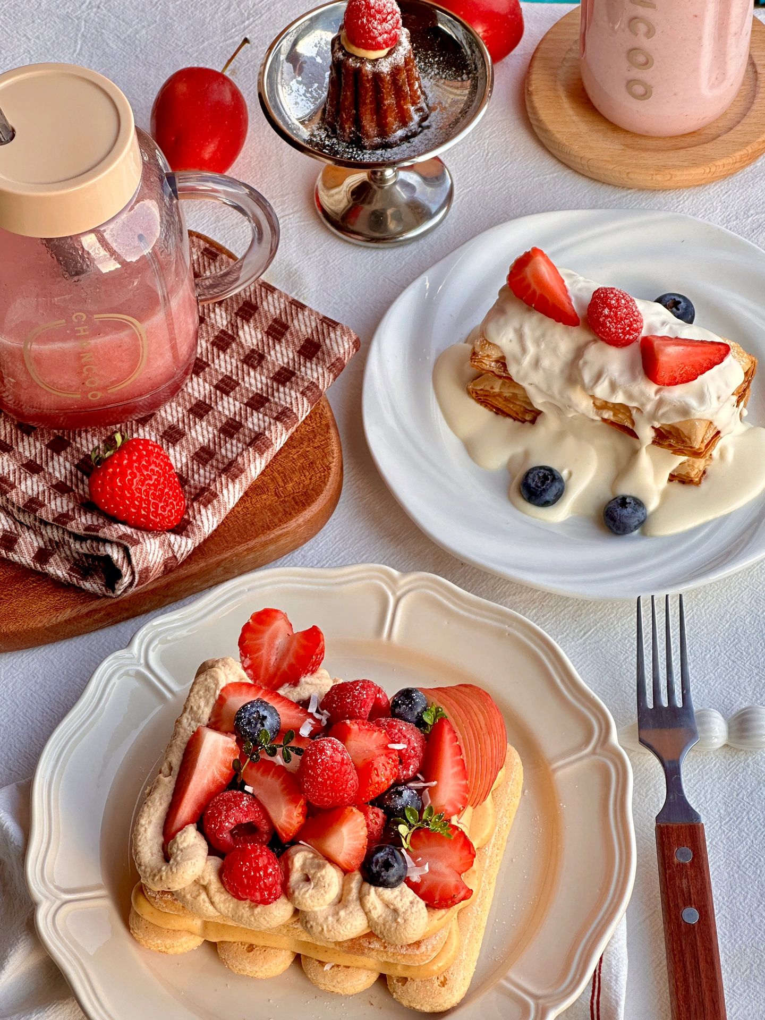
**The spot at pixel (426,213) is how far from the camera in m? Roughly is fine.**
0.86

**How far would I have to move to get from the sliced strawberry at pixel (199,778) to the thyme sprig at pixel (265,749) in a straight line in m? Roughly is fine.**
0.03

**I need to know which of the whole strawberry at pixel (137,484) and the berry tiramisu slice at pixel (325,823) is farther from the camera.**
whole strawberry

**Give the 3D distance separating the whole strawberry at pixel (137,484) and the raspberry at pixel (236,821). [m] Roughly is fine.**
0.17

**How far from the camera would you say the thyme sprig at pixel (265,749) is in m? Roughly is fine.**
0.62

